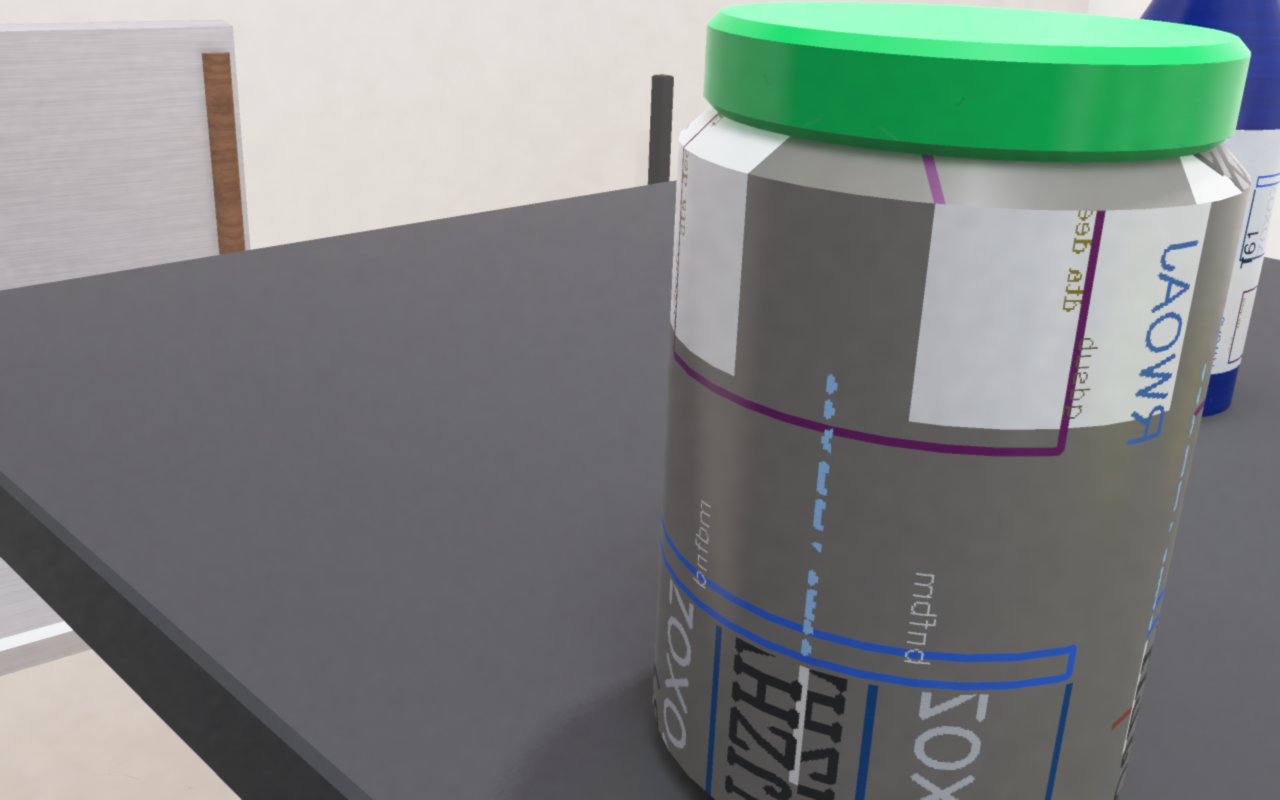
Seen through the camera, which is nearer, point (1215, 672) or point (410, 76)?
point (1215, 672)

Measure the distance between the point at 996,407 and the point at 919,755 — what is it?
5.8 centimetres

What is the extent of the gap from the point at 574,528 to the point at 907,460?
15.5cm

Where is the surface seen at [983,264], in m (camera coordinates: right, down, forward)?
(0.045, -0.018, 0.164)

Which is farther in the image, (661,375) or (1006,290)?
(661,375)

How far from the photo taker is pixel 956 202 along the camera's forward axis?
163 millimetres

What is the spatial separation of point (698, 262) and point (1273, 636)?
17.8cm

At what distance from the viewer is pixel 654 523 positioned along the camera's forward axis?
12.75 inches

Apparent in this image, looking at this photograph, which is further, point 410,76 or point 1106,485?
point 410,76

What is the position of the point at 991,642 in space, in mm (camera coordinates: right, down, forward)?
(52, 36, 185)

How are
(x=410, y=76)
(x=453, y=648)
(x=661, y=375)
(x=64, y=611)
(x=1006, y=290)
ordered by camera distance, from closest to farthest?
(x=1006, y=290) < (x=453, y=648) < (x=64, y=611) < (x=661, y=375) < (x=410, y=76)

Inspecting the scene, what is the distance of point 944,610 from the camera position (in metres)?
0.183

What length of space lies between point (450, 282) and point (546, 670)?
0.291 meters

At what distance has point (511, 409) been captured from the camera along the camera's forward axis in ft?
1.293

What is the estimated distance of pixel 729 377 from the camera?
0.190 metres

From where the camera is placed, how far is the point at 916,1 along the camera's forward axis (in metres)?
3.586

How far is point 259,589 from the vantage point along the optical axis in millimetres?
286

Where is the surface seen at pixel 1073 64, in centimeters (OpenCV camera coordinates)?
(5.5, -4.2, 15.9)

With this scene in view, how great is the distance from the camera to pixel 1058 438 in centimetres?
17.4

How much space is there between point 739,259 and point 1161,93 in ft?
0.197

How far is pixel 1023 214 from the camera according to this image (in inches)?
6.37

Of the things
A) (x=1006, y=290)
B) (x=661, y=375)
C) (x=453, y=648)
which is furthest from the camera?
(x=661, y=375)

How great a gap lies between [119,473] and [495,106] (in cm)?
261.2
